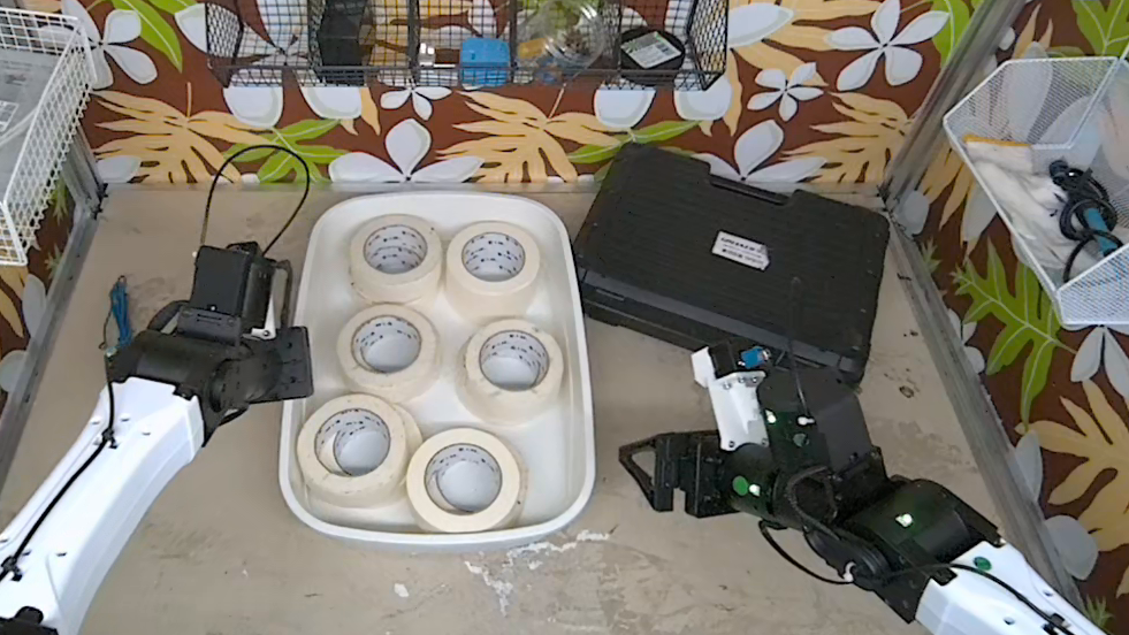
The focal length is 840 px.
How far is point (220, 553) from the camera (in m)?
0.895
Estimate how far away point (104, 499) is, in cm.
49.0
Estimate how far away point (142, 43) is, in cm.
109.2
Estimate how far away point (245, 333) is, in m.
0.681
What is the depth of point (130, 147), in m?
1.233
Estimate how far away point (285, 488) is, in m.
0.845
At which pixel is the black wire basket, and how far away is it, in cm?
(330, 9), 101.5 cm
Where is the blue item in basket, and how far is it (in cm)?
(486, 61), 96.9 cm
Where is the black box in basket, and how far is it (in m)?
(344, 10), 1.018 m
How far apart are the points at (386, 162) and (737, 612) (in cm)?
74.9
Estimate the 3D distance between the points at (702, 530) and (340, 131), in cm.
70.6
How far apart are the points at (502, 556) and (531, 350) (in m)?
0.236
